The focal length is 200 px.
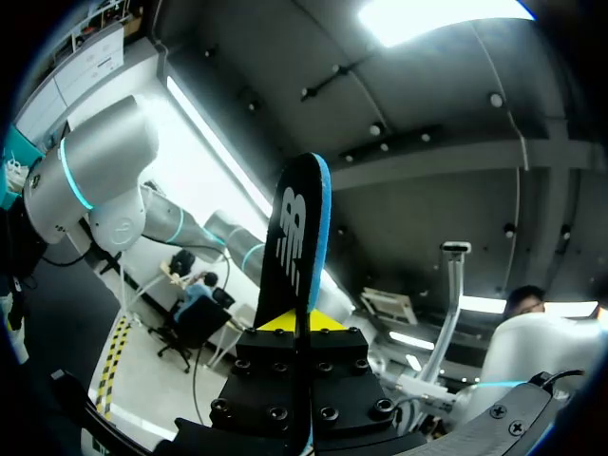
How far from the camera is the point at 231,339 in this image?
252.7cm

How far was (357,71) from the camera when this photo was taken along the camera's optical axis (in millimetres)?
1577

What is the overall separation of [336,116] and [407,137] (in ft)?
2.98

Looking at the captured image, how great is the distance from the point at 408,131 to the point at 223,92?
286.0 centimetres

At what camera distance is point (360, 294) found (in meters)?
4.10

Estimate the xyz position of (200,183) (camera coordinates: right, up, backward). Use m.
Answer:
(-1.597, 0.761, -2.749)

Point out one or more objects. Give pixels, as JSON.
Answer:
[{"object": "insole", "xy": [295, 237]}]

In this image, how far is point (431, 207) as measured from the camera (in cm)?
211.9

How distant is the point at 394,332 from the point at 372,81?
207.12 inches

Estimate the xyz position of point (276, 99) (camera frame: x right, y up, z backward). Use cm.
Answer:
(-40.3, 197.0, -246.6)

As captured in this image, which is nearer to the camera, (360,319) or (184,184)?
(184,184)

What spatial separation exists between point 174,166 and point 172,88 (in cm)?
140.1

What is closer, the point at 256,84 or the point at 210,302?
the point at 210,302

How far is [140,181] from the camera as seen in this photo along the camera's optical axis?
6.960ft

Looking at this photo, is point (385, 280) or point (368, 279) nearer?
point (385, 280)

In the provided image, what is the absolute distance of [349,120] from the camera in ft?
6.93

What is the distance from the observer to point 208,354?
238.4cm

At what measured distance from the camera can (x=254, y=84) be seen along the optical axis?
8.008ft
